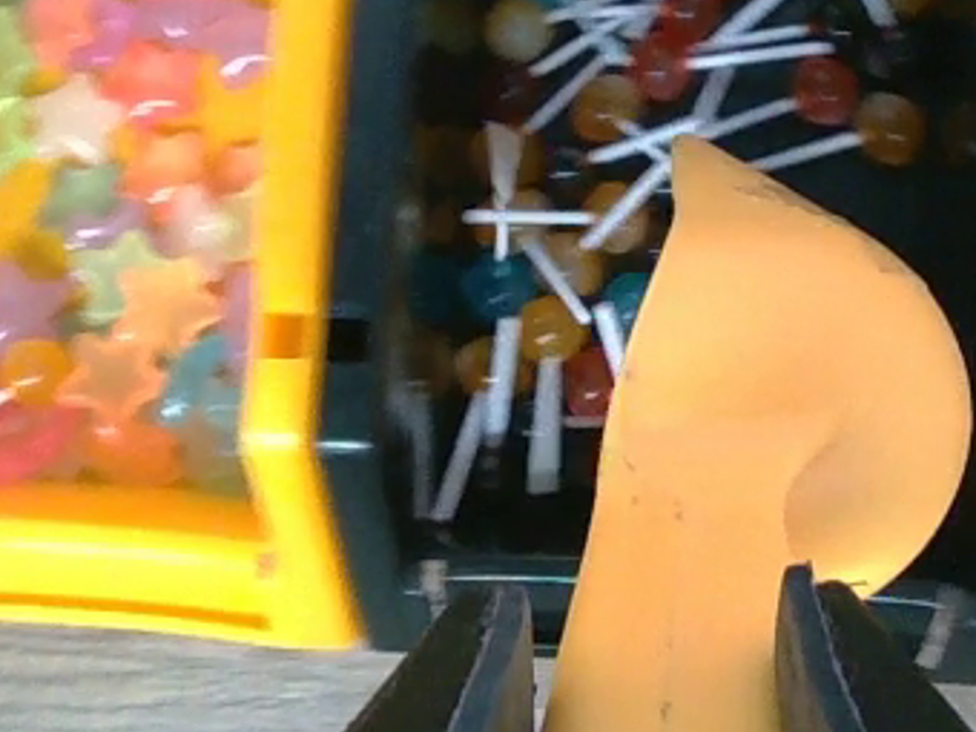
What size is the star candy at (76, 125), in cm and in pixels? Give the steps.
True size: about 1.7 cm
Endpoints: (76, 76), (76, 159)
Size in pixels = 159 - 76 = 83 px
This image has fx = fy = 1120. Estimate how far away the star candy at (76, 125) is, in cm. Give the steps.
Distance = focal length * true size / size in pixels = 1120 * 1.7 / 83 = 22.9 cm
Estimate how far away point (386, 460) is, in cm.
17.2
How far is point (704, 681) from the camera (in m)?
0.086
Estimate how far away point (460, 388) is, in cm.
22.1
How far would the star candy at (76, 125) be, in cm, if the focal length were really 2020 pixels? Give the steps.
Distance = focal length * true size / size in pixels = 2020 * 1.7 / 83 = 41.4 cm
